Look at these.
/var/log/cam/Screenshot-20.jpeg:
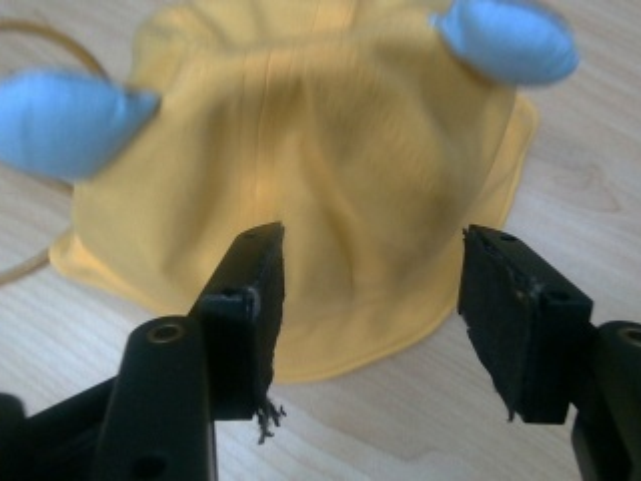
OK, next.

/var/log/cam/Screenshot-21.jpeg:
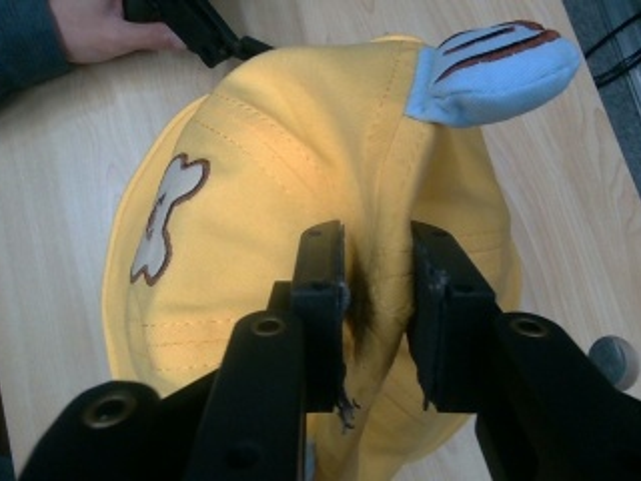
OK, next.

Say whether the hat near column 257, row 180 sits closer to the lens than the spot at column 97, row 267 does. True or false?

True

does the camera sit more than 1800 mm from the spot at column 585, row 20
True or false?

False

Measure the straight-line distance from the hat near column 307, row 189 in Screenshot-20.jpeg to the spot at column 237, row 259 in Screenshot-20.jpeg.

About 67 mm, straight-line.

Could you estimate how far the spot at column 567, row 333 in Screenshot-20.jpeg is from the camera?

The camera is 71 mm from the spot at column 567, row 333 in Screenshot-20.jpeg.

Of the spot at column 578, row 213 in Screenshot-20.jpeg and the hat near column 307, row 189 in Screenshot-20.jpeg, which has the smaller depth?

That's the hat near column 307, row 189 in Screenshot-20.jpeg.

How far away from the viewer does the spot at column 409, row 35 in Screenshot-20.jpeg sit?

109 mm from the camera.

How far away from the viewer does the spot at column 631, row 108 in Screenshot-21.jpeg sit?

It's about 1095 mm away.

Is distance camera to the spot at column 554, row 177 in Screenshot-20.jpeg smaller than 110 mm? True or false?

False

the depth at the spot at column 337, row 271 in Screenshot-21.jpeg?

82 mm, roughly.

